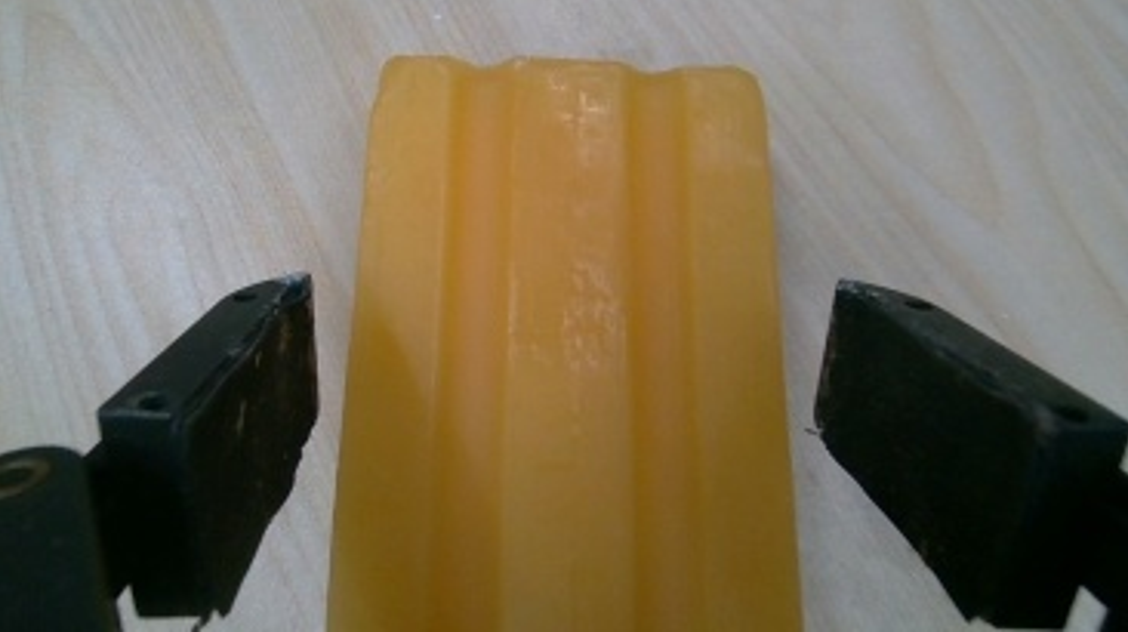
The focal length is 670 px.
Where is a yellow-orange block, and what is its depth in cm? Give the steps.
Location: (562, 500)
Edge pixels: (352, 345), (778, 345)
Span in pixels = 778 - 352 = 426 px
Actual span ≈ 7.0 cm
Depth = focal length · actual span / span in pixels = 670 · 7.0 / 426 = 11.0 cm
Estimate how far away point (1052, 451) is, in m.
0.061
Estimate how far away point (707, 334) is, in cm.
11.1
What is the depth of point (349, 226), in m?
0.145
